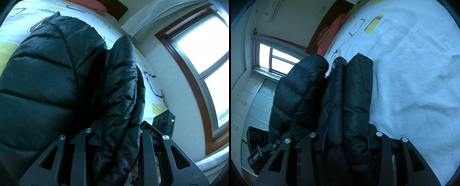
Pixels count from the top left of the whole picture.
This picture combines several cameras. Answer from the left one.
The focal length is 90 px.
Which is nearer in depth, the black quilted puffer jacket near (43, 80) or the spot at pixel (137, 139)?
the spot at pixel (137, 139)

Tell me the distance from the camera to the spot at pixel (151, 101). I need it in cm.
40.6 cm

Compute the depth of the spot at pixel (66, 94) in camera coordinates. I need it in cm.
12.0 cm

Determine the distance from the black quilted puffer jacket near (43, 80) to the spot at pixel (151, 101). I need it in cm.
42.7 cm

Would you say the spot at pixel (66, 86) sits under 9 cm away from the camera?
no

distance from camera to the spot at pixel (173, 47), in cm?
61.4 cm

